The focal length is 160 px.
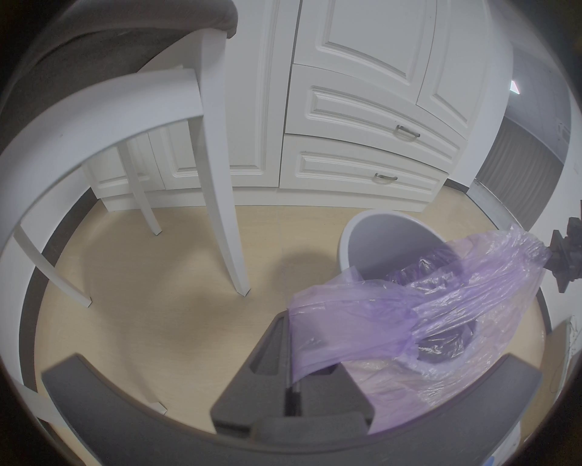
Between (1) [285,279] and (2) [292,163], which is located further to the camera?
(2) [292,163]

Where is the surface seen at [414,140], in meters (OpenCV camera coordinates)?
(0.432, -0.324, 0.410)

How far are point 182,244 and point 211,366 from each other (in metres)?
0.34

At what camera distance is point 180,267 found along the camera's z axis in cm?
36.5

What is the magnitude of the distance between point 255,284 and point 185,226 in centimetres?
32.0

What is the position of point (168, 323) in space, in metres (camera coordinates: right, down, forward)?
(-0.274, 0.201, 0.265)

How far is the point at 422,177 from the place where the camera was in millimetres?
532

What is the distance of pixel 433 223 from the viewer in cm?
66.4

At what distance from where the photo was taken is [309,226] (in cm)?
53.0

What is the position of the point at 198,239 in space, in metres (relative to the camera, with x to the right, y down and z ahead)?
(-0.281, 0.017, 0.437)

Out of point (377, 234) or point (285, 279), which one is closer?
point (377, 234)

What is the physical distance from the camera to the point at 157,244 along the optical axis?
400 mm

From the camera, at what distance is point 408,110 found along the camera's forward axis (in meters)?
0.33

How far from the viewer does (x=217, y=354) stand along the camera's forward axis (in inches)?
9.75

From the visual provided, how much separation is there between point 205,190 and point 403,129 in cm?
57.5

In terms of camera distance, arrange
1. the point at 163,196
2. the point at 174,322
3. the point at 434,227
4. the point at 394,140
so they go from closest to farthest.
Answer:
1. the point at 174,322
2. the point at 394,140
3. the point at 163,196
4. the point at 434,227

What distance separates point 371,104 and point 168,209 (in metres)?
0.77

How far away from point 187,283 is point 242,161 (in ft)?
1.22

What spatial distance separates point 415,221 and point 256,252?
14.91 inches

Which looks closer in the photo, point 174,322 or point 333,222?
point 174,322

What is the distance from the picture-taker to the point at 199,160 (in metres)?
0.13

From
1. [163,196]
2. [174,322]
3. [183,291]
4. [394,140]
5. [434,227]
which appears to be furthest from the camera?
[434,227]

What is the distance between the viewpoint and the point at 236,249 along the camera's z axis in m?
0.23
